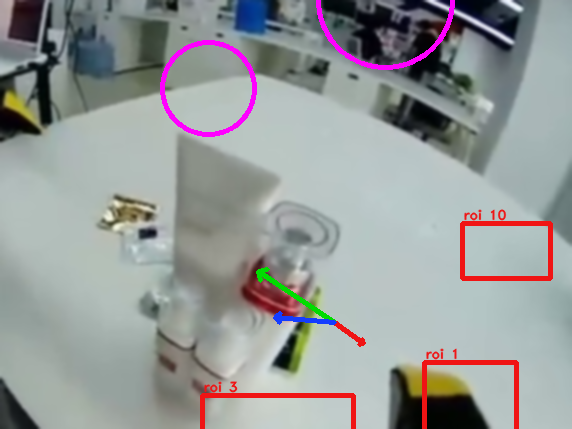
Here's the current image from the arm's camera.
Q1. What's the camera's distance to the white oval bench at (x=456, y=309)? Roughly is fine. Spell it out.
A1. Forty-one centimetres

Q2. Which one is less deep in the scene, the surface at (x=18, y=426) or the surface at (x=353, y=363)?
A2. The surface at (x=18, y=426)

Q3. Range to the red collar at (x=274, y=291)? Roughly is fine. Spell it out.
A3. Eighteen centimetres

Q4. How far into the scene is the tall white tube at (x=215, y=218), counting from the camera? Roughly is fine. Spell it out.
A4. Seventeen centimetres

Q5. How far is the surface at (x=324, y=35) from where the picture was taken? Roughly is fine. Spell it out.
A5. Three hundred ninety-seven centimetres

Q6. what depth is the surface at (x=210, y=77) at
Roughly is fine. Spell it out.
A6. Two hundred fifty-eight centimetres

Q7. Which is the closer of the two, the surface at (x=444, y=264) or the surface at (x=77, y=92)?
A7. The surface at (x=444, y=264)

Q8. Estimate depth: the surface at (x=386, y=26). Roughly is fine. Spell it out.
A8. Three hundred eighty centimetres

